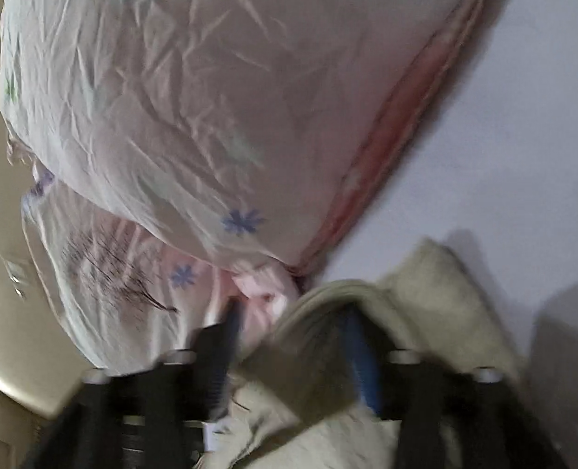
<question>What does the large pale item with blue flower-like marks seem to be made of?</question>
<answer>Soft fabric</answer>
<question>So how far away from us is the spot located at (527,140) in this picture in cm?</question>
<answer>Approximately 7.5 centimetres.</answer>
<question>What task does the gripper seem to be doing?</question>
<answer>Handling a beige cloth</answer>
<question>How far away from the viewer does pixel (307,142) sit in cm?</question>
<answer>Looks like 13.0 centimetres.</answer>
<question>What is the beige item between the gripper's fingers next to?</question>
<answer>A pale bundle with blue flower-like marks</answer>
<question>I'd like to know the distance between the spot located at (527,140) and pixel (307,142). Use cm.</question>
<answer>Close to 9.8 centimetres.</answer>
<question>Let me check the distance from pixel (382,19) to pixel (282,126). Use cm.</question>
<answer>6.7 centimetres</answer>
